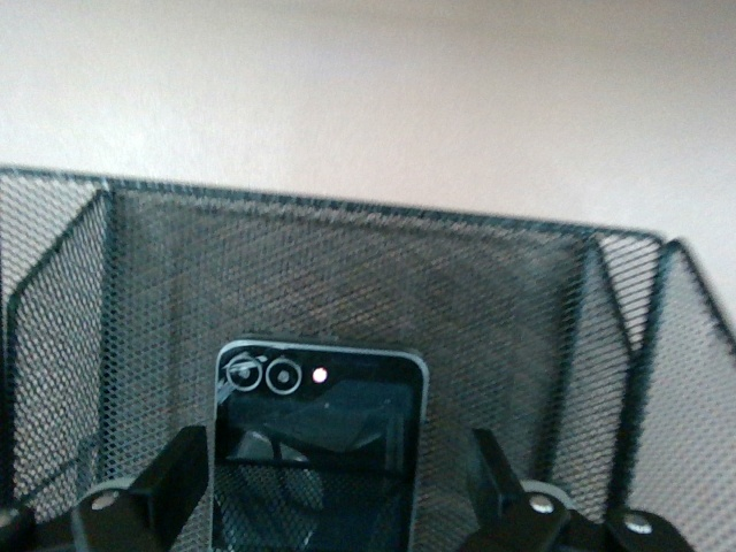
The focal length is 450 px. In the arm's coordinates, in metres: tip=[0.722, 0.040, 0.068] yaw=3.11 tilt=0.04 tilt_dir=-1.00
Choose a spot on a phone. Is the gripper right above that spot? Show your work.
Phone: at (320, 420)
Spot straight below the gripper: (341, 439)
Error right in the picture ≈ -0.005 m
Error up in the picture ≈ 0.013 m
Picture right, in the arm's axes = (cos(yaw), sin(yaw)) = (cos(3.11), sin(3.11)) = (-1.000, 0.032)
Picture up, in the arm's axes = (-sin(yaw), cos(yaw)) = (-0.032, -1.000)
Move = error right × picture right + error up × picture up = -0.005 × (-1.000, 0.032) + 0.013 × (-0.032, -1.000) = (0.005, -0.013) m
New position = tip + move = (0.722, 0.040) + (0.005, -0.013) = (0.727, 0.027) m
Length of the move = √(0.005² + (-0.013)²) = 0.014 m
Lined up (within 0.02 m)? 0.014 < 0.02, so yes
